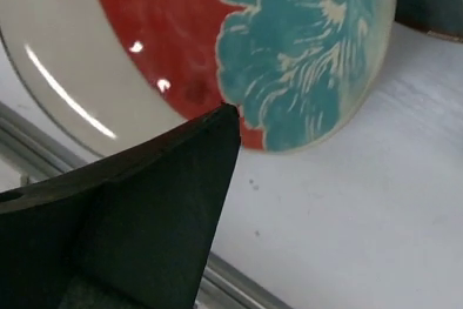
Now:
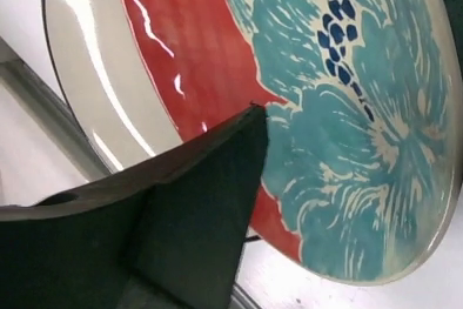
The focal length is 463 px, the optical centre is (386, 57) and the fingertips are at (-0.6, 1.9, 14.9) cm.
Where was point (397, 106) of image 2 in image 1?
out of view
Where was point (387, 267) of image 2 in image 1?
[343, 110]
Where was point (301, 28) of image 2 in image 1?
out of view
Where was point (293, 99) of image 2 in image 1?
[251, 2]
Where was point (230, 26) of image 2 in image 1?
out of view
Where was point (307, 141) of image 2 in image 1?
[265, 38]
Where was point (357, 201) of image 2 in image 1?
[313, 73]
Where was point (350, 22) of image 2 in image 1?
out of view
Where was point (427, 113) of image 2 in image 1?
out of view
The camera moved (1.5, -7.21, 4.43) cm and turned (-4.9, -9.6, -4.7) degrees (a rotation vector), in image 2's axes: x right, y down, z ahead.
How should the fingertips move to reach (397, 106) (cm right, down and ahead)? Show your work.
Same point in image 1: out of view, so can't triangulate
Depth by eye ≈ 15.3 cm
Right of the camera = (x - centre x) * depth / focal length = (397 - 386) * 15.3 / 463 = 0.4 cm
Down from the camera = (y - centre y) * depth / focal length = (106 - 57) * 15.3 / 463 = 1.6 cm
Offset = (right, down, depth) - fingertips = (0.4, 1.6, 15.3) - (-0.6, 1.9, 14.9) = (1.0, -0.3, 0.4) cm
Would the fingertips close on that exact spot? yes
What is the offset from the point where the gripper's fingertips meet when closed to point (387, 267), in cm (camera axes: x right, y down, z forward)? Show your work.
Same point in image 1: (343, 110)
Lens distortion: small
Without the rotation = (343, 110) rotated by (4.9, 9.6, 4.7) degrees = (418, 70)
Shift in y = 70 - 267 = -197 px
Pixels from centre = 70 - 57 = 13 px
Depth = (focal length * move down - pixels from centre * move ahead) / shift = (463 * (-7.21) - 13 * 4.43) / (-197) = (-3338.23 - 57.59) / (-197) = -3395.82 / (-197) = 17.2 cm
Right of the camera = (x - centre x) * depth / focal length = (387 - 386) * 17.2 / 463 = 0.0 cm
Down from the camera = (y - centre y) * depth / focal length = (267 - 57) * 17.2 / 463 = 7.8 cm
Offset = (right, down, depth) - fingertips = (0.0, 7.8, 17.2) - (-0.6, 1.9, 14.9) = (0.6, 5.9, 2.3) cm
Would the fingertips close on that exact spot? no
